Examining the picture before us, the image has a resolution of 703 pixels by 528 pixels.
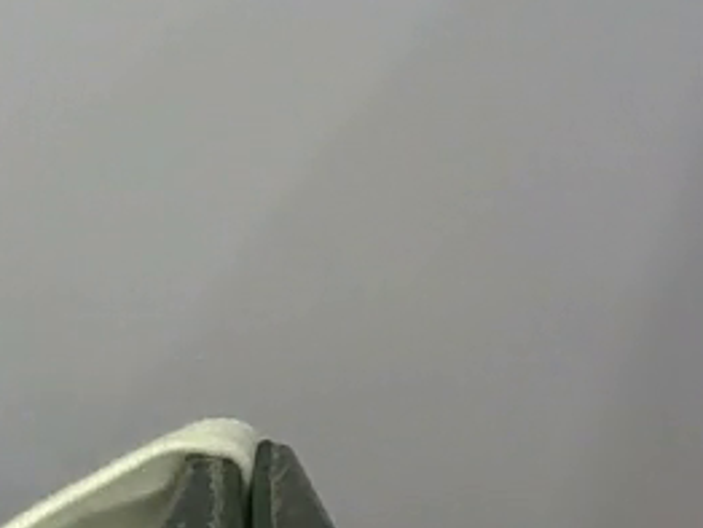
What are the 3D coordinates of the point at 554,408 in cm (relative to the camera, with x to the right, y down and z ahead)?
(15.7, 11.4, 83.5)

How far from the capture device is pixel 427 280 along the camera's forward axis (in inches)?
31.92

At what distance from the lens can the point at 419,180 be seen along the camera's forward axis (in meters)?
0.784

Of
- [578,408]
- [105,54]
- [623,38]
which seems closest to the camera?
[623,38]

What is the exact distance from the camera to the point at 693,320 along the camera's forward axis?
2.606 feet

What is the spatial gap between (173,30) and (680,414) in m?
0.478

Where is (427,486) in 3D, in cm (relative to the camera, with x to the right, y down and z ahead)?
(6.3, 18.6, 87.6)

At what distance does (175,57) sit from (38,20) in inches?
4.21

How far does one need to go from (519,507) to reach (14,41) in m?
0.545

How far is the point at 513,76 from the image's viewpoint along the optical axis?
74.8 centimetres

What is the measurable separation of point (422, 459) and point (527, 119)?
0.292 m

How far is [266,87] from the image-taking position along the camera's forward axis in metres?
0.772

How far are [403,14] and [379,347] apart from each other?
0.256 meters

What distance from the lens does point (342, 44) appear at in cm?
75.4

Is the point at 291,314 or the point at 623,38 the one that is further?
the point at 291,314

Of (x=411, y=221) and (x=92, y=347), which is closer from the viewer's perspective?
(x=411, y=221)

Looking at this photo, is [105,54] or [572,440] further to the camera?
[572,440]

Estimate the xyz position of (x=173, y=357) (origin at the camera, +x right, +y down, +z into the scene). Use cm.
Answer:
(-14.9, 7.8, 86.4)

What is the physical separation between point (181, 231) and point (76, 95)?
13.1cm

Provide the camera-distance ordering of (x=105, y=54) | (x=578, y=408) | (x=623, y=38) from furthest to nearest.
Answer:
(x=578, y=408) → (x=105, y=54) → (x=623, y=38)

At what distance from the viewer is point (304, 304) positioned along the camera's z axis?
832 mm

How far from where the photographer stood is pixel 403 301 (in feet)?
2.691

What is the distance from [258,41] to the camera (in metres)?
0.760
